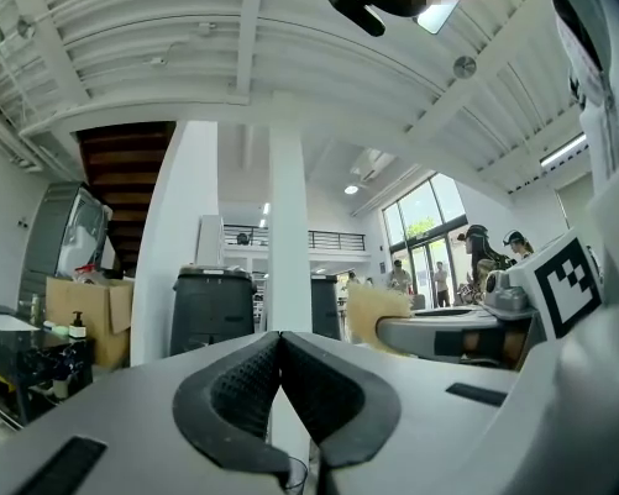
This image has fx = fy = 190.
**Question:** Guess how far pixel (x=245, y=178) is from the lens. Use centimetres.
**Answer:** I'd estimate 442.7 centimetres.

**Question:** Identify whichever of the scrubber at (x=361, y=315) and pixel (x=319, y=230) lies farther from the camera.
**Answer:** Pixel (x=319, y=230), I'd say.

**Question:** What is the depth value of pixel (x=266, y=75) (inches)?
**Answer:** It's about 54.6 inches away.

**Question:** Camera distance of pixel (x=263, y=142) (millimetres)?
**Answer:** Close to 3514 millimetres.

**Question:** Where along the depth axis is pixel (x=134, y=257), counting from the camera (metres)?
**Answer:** Pixel (x=134, y=257) sits about 2.491 metres away.

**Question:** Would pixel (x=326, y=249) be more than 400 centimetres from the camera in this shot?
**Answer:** yes

